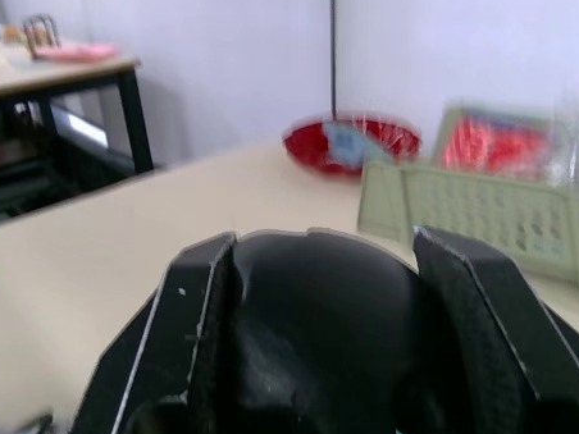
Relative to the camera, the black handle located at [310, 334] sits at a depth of 2.8 in.
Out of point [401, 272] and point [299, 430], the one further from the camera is point [401, 272].
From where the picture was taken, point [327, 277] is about 3.1 in away.
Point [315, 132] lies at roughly 35.5 in from the camera.
